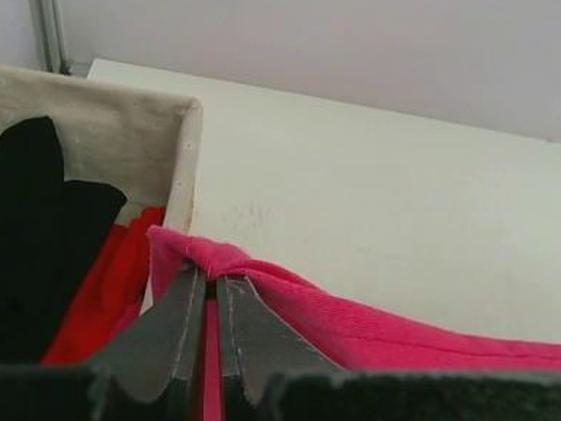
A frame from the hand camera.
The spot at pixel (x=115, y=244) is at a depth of 0.595 m.
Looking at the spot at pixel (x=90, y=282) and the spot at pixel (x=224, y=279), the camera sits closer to the spot at pixel (x=224, y=279).
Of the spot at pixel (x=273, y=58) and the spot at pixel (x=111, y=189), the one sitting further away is the spot at pixel (x=273, y=58).
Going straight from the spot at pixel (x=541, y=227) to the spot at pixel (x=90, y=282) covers 0.584 m.
